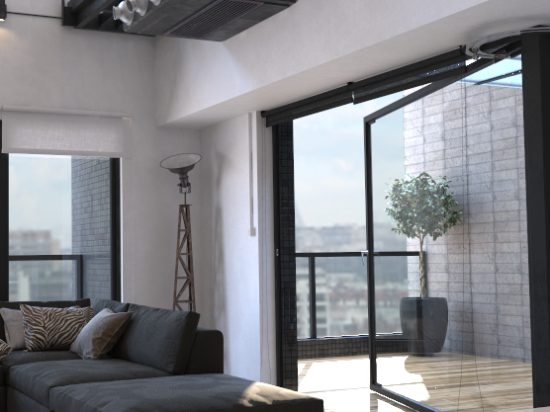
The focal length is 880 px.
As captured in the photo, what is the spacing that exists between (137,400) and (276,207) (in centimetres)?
290

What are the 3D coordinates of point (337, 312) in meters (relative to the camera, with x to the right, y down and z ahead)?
(0.64, 1.11, 9.16)

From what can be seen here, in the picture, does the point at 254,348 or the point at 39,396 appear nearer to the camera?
the point at 39,396

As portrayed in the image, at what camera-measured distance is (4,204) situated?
6.49m

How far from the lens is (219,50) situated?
6061mm

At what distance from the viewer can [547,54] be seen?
4.24 m

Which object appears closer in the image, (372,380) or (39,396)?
(39,396)

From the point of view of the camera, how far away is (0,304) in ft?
19.5

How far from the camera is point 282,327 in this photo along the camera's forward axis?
642 cm

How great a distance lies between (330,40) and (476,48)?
2.69 ft

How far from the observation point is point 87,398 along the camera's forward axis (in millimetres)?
3898

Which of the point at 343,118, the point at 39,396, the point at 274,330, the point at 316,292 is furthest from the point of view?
the point at 343,118

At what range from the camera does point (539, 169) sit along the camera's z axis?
13.8 feet

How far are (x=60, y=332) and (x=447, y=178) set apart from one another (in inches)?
104

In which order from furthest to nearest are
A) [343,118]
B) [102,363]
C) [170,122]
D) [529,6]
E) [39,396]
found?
[343,118]
[170,122]
[102,363]
[39,396]
[529,6]

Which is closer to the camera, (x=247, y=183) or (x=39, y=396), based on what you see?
(x=39, y=396)

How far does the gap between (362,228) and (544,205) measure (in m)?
40.7

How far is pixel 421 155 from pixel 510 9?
5.94 feet

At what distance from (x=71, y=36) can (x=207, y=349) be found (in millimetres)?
3157

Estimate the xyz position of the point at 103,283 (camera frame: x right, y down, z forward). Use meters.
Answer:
(-1.36, 0.61, 6.87)

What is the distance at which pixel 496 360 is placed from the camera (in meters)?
4.70

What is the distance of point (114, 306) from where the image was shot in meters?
5.77

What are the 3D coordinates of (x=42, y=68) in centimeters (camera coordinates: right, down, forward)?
(-180, -106, 665)
